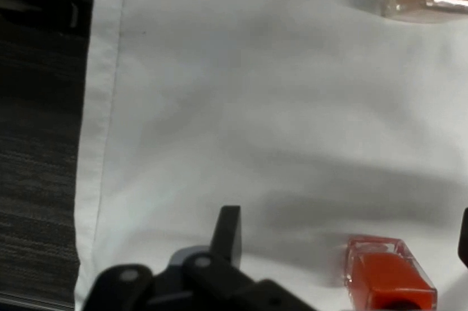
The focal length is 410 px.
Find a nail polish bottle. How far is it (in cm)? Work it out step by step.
Position in the image: (388, 282)
Edge pixels: (345, 273), (424, 273)
Size in pixels = 424 - 345 = 79 px
Real size ~ 3.4 cm
Depth = focal length * real size / size in pixels = 410 * 3.4 / 79 = 17.6 cm
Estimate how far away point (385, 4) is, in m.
0.164
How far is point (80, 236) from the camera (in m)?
0.190
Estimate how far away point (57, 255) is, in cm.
118.2
